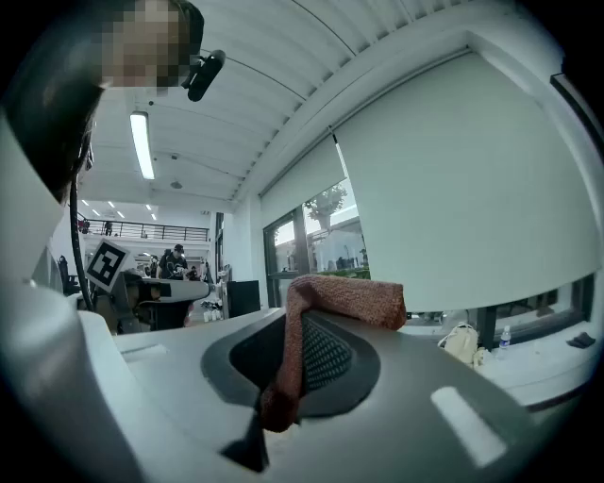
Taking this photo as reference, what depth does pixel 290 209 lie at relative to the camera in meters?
1.91

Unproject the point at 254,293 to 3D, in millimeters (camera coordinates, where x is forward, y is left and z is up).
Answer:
(1667, 554, -701)

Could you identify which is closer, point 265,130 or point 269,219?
point 265,130

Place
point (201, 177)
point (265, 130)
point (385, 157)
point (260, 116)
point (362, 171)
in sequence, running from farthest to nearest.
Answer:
point (201, 177) → point (265, 130) → point (260, 116) → point (362, 171) → point (385, 157)

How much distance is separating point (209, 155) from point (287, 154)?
1.28 m

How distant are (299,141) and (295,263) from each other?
1.60 meters

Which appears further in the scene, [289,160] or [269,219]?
[269,219]

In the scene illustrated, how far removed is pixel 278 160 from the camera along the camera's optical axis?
190.0 centimetres

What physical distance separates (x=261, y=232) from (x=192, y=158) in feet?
5.76

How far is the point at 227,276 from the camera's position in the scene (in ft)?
11.34

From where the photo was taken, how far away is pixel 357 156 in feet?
3.78

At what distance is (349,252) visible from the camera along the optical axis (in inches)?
50.53

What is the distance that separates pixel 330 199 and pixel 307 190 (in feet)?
1.17

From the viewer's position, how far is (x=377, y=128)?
3.199 ft

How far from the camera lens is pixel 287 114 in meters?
1.47

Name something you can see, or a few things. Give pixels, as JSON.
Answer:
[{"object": "cloth", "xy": [344, 296]}]

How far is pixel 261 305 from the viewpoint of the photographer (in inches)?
86.98

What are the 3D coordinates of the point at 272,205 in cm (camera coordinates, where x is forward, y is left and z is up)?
(231.0, 44.0, 54.2)
